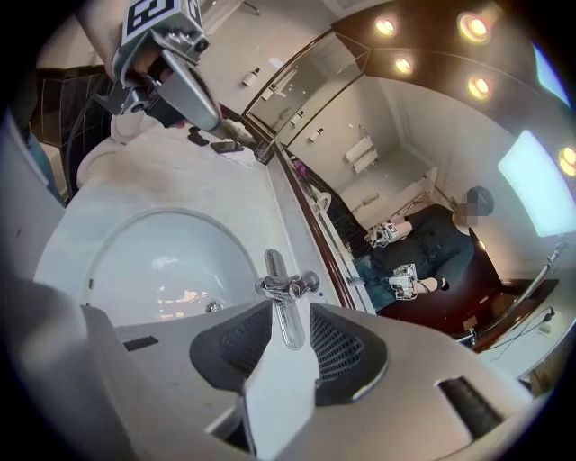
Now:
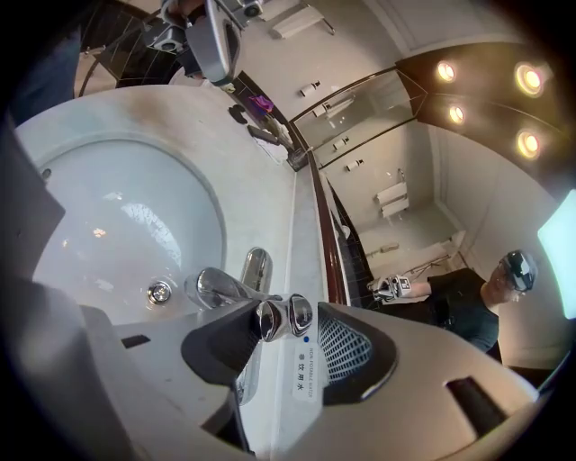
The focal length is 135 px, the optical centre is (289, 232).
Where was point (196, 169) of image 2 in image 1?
[201, 214]
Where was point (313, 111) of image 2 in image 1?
[261, 97]
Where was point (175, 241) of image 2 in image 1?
[212, 270]
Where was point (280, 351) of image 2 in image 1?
[308, 306]
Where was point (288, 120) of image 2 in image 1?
[240, 114]
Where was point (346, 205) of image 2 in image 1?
[320, 173]
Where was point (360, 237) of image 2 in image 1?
[342, 197]
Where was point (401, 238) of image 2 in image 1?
[379, 187]
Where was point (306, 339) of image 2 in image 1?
[321, 295]
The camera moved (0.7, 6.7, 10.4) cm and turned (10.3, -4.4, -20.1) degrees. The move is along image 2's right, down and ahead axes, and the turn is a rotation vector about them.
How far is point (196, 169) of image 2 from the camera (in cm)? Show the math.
Match in image 1: (201, 214)
Lens distortion: too large to triangulate
Depth ≈ 22.4 cm
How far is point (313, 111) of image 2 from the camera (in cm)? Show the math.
Match in image 1: (261, 97)
Lens distortion: too large to triangulate
Depth ≈ 86.3 cm
